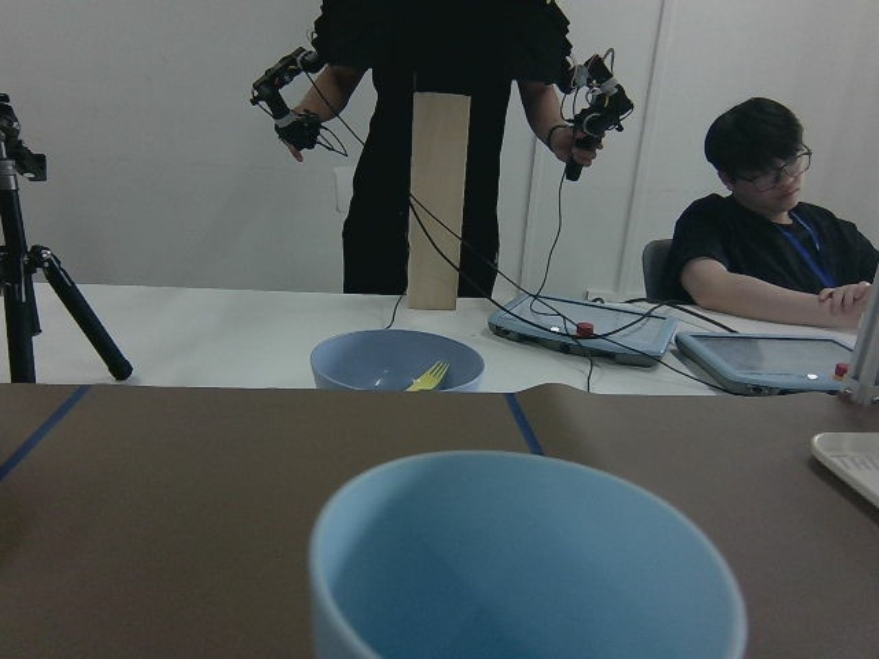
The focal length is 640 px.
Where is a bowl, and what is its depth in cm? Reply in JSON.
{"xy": [382, 360], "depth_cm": 79.3}
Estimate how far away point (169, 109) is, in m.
2.22
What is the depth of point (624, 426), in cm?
58.5
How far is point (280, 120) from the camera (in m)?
1.23
